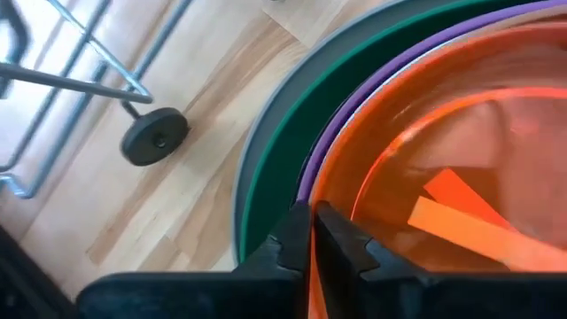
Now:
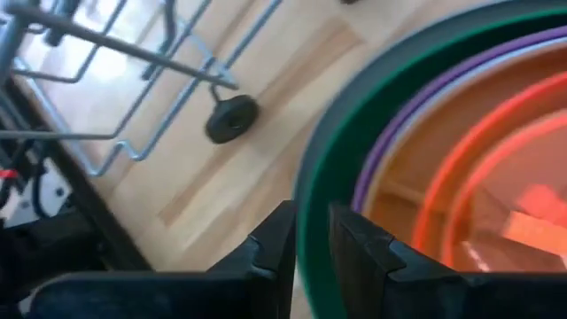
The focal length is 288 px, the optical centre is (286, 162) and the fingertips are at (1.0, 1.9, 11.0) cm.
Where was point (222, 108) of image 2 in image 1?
[139, 125]
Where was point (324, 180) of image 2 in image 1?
[261, 191]
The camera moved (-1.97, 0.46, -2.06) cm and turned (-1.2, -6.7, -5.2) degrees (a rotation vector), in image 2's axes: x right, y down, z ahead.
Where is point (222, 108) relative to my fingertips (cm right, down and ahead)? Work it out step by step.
Match in image 1: (139, 125)
Lens distortion: small
Without the rotation = (139, 125) rotated by (1.2, 6.7, 5.2) degrees = (183, 110)
Parallax in x = 183 − 222 = -39 px
Pixels from centre = 183 − 286 = -103 px
Depth = (focal length × move right − pixels from centre × move ahead) ÷ parallax = (288 × (-1.97) − (-103) × (-2.06)) ÷ (-39) = (-567.36 − 212.18) ÷ (-39) = -779.54 ÷ (-39) = 20.0 cm
Right of the camera = (x − centre x) × depth ÷ focal length = (222 − 286) × 20.0 ÷ 288 = -4.4 cm
Down from the camera = (y − centre y) × depth ÷ focal length = (108 − 162) × 20.0 ÷ 288 = -3.8 cm
From the fingertips = (right, down, depth) − fingertips = (-4.4, -3.8, 20.0) − (1.0, 1.9, 11.0) = (-5.4, -5.7, 9.0) cm
Between the fingers? no
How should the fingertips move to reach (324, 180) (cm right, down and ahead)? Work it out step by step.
Match in image 1: (261, 191)
Lens distortion: small
Without the rotation = (261, 191) rotated by (1.2, 6.7, 5.2) degrees = (292, 184)
Parallax in x = 292 − 324 = -32 px
Pixels from centre = 292 − 286 = 6 px
Depth = (focal length × move right − pixels from centre × move ahead) ÷ parallax = (288 × (-1.97) − 6 × (-2.06)) ÷ (-32) = (-567.36 − (-12.36)) ÷ (-32) = -555 ÷ (-32) = 17.3 cm
Right of the camera = (x − centre x) × depth ÷ focal length = (324 − 286) × 17.3 ÷ 288 = 2.3 cm
Down from the camera = (y − centre y) × depth ÷ focal length = (180 − 162) × 17.3 ÷ 288 = 1.1 cm
From the fingertips = (right, down, depth) − fingertips = (2.3, 1.1, 17.3) − (1.0, 1.9, 11.0) = (1.3, -0.8, 6.3) cm
Between the fingers? no
